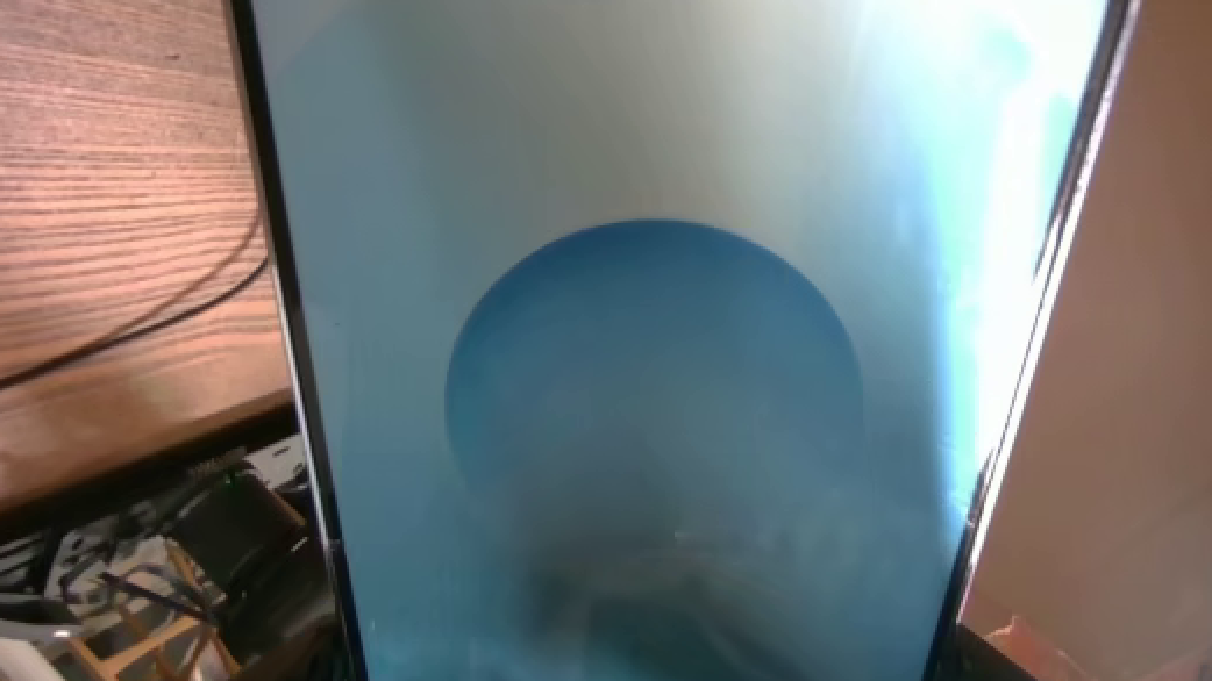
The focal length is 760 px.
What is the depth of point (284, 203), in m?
0.068
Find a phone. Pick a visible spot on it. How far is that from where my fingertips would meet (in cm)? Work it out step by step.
Where the fingertips would meet: pixel (633, 654), depth: about 9.5 cm
Phone: pixel (673, 196), depth: about 6.6 cm
Ahead = object depth - fingertip depth = 6.6 - 9.5 = -2.9 cm
Right of the fingertips: about 0.4 cm
Down from the fingertips: about -5.0 cm
Distance = sqrt(ahead^2 + right^2 + down^2) = sqrt((-2.9)^2 + 0.4^2 + (-5.0)^2) = 5.8 cm
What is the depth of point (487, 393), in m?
0.075
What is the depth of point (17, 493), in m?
0.387
